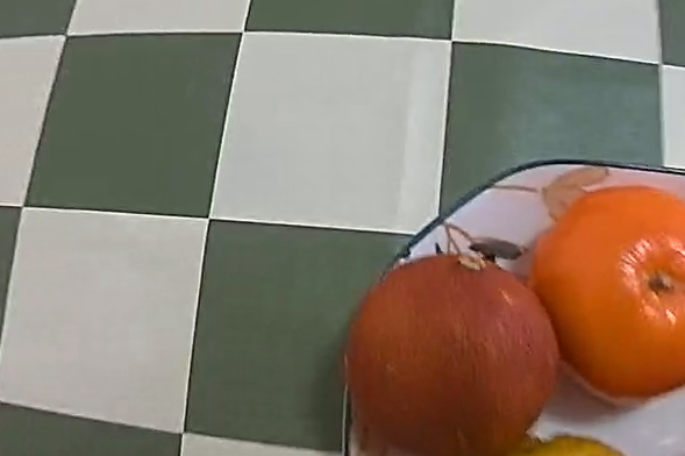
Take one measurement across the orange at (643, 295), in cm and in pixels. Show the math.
True size: about 5.7 cm
Edges: (599, 190), (682, 384)
Size in the image = sqrt((682 - 599)^2 + (384 - 190)^2) = 211 px
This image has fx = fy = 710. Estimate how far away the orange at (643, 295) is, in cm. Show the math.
Depth = focal length * true size / size in the image = 710 * 5.7 / 211 = 19.2 cm
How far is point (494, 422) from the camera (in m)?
0.168
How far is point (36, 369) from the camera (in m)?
0.233
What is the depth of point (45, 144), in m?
0.249
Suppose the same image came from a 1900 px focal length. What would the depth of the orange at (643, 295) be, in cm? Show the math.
Depth = focal length * true size / size in the image = 1900 * 5.7 / 211 = 51.3 cm
